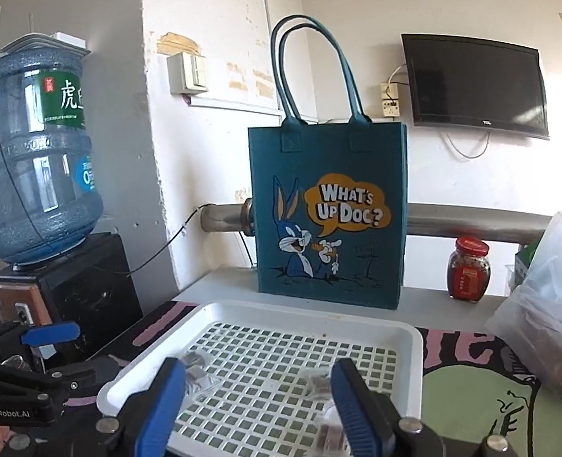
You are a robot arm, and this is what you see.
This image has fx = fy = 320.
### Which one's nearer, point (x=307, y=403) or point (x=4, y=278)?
point (x=307, y=403)

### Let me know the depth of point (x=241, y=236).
838 mm

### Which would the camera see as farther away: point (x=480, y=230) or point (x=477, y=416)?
point (x=480, y=230)

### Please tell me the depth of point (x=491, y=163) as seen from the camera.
1316 mm

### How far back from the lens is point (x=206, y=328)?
439 mm

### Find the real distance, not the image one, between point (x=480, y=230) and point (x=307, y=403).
444 mm

